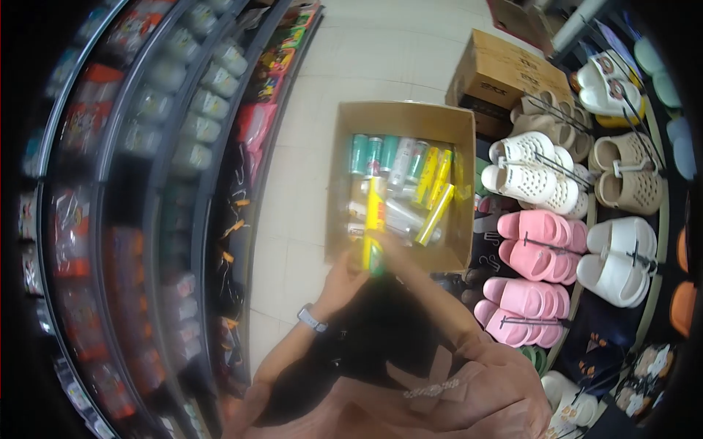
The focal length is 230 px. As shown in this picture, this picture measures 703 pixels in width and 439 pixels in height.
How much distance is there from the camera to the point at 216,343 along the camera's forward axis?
112.3cm

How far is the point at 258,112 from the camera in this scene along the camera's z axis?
1.146 meters

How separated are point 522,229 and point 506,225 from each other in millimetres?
104

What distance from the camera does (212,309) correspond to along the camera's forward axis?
43.27 inches

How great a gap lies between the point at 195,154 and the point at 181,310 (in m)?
0.790

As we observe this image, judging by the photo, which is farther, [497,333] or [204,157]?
[204,157]

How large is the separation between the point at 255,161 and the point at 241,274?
733 millimetres

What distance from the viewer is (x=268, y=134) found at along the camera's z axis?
123.3 centimetres

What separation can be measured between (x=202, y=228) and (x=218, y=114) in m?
0.576

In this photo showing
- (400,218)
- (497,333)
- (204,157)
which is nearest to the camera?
(497,333)

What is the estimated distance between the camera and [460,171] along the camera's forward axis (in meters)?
0.691

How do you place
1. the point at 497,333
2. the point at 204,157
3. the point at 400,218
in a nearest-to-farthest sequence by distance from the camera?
the point at 497,333
the point at 400,218
the point at 204,157

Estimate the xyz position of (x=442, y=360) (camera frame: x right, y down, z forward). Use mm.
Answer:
(92, 143, 206)

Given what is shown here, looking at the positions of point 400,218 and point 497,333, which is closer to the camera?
point 497,333

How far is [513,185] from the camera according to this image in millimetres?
557

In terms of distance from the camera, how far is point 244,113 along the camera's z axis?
1.128m

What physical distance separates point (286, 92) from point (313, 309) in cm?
145.8

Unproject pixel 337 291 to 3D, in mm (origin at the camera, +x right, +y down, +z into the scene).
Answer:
(-42, 116, 420)

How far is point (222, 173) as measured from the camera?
103.5 centimetres

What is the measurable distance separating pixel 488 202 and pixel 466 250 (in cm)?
62.1

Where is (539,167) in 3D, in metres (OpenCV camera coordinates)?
(0.524, -0.183, 0.479)

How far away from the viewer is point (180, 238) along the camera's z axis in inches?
33.59
